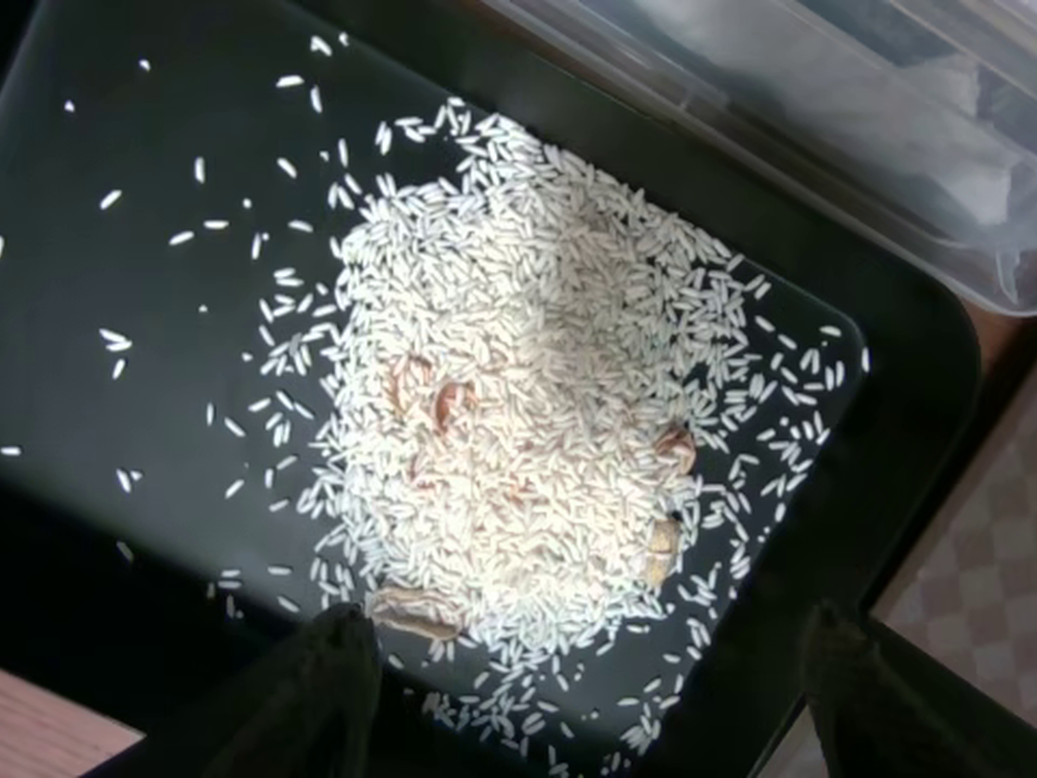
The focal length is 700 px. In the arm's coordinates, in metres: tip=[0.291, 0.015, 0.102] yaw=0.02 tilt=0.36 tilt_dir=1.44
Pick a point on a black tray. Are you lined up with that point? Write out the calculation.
Black tray: pixel (1, 381)
Spot straight below the gripper: (560, 472)
Gap right in the picture ≈ -0.158 m
Gap up in the picture ≈ 0.024 m
Picture right, in the arm's axes = (cos(yaw), sin(yaw)) = (cos(0.02), sin(0.02)) = (1.000, 0.020)
Picture up, in the arm's axes = (-sin(yaw), cos(yaw)) = (-0.020, 1.000)
Move = gap right × picture right + gap up × picture up = -0.158 × (1.000, 0.020) + 0.024 × (-0.020, 1.000) = (-0.158, 0.021) m
Goal = tip + move = (0.291, 0.015) + (-0.158, 0.021) = (0.133, 0.036) m
Distance to move = √((-0.158)² + 0.021²) = 0.159 m
Lined up (within 0.02 m)? 0.159 ≥ 0.02, so no
